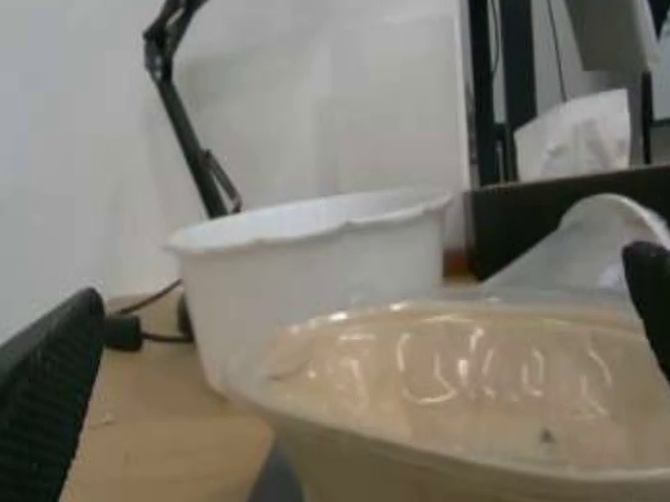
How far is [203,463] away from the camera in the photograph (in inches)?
14.56

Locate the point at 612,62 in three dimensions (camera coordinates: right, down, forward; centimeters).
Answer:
(59.9, -30.6, 138.0)

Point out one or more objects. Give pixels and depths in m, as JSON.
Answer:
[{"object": "lidded beige takeaway bowl", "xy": [488, 484], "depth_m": 0.165}, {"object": "white bowl", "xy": [314, 270], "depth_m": 0.397}]

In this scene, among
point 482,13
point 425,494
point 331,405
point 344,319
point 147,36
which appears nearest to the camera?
point 425,494

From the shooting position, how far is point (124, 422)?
44.9 cm

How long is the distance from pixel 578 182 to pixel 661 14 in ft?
2.465

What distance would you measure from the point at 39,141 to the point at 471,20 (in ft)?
2.955

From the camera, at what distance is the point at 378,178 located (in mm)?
755

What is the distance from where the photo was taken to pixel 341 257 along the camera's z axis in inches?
15.67

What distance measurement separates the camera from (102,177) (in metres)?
0.838

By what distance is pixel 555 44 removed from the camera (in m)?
2.364

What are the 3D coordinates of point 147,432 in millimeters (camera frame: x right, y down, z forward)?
(-127, 93, 423)

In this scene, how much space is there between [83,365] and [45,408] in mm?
14

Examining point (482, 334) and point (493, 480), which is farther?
point (482, 334)

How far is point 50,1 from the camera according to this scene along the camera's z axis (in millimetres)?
817

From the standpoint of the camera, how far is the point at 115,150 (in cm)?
83.1

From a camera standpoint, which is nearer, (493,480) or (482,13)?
(493,480)

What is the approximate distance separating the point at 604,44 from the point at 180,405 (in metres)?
1.233
